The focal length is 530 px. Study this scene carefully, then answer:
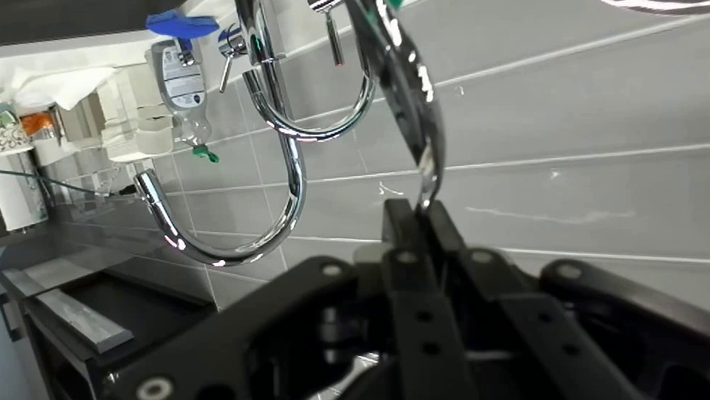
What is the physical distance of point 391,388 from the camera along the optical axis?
3.47 inches

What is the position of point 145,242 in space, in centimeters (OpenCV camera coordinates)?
(-66.7, 13.5, 165.4)

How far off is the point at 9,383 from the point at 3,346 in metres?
0.216

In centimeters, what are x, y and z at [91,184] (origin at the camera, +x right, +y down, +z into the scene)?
(-95.3, -5.6, 185.7)

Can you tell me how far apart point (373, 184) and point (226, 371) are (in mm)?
683

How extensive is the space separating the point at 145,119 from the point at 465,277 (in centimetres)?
113.0

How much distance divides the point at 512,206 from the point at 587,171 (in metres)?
0.098

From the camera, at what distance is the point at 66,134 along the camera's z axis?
1415 millimetres

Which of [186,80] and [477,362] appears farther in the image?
[186,80]

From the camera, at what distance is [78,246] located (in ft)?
7.874

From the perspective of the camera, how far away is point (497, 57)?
1.854 feet

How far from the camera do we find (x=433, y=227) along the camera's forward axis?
14.9 cm

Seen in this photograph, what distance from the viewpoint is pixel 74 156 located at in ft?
6.221

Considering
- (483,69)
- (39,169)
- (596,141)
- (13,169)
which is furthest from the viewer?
(39,169)

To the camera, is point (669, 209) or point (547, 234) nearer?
point (669, 209)

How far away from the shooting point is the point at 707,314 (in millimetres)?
110

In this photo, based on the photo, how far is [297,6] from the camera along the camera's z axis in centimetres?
75.0

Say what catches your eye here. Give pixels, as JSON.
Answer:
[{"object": "shiny metal spoon", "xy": [392, 55]}]
